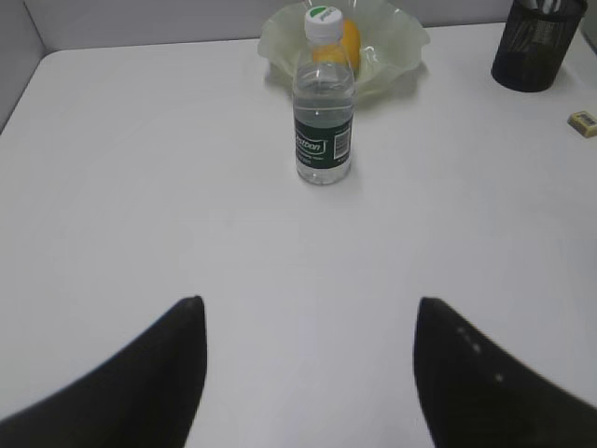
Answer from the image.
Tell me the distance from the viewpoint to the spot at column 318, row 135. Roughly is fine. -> approximately 0.43 metres
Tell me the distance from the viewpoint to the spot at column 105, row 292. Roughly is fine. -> approximately 0.40 metres
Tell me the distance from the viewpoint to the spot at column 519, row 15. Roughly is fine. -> approximately 0.54 metres
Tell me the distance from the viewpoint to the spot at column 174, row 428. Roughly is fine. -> approximately 0.10 metres
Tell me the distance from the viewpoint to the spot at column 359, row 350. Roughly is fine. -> approximately 0.36 metres
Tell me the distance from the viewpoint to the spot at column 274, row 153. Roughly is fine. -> approximately 0.52 metres
